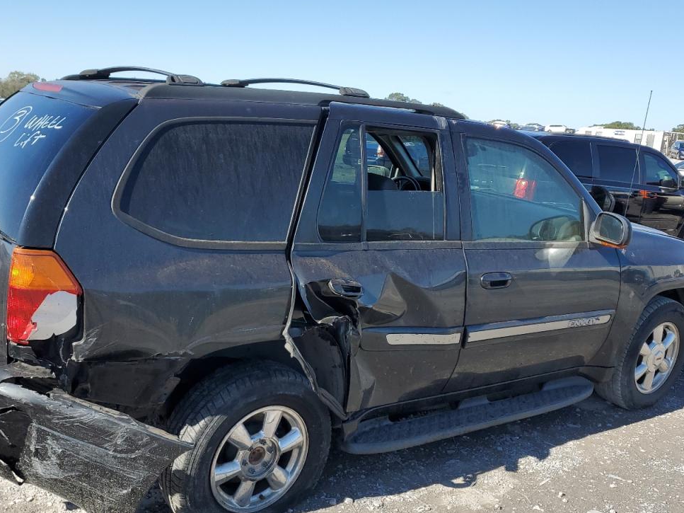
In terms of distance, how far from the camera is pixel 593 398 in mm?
5326

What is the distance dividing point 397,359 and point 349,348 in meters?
0.33

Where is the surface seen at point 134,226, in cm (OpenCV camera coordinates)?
(-82, -12, 280)

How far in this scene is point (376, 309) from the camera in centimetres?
340

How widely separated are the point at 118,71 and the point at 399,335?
6.63 ft

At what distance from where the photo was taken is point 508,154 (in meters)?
4.15

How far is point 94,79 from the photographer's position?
3.70 m

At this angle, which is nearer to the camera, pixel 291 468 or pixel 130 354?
pixel 130 354

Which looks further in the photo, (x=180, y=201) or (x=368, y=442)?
(x=368, y=442)

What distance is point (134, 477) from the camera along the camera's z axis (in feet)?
8.64

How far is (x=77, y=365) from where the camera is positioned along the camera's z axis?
270cm

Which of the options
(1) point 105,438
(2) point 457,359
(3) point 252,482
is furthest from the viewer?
(2) point 457,359

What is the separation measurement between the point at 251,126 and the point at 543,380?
249 cm

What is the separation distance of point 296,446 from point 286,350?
0.50 m

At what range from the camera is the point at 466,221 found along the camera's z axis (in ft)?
12.6

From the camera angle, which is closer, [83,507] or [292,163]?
[83,507]

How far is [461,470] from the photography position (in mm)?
4010

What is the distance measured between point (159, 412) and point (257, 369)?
0.48 metres

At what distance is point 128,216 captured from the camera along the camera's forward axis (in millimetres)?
2794

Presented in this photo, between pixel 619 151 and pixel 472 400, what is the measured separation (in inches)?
300

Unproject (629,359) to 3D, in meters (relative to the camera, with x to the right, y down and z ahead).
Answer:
(1.93, 0.70, 4.89)

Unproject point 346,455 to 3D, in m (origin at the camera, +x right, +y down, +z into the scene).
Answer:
(0.02, 1.14, 4.04)

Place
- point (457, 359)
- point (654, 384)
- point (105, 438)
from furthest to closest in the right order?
point (654, 384) > point (457, 359) > point (105, 438)
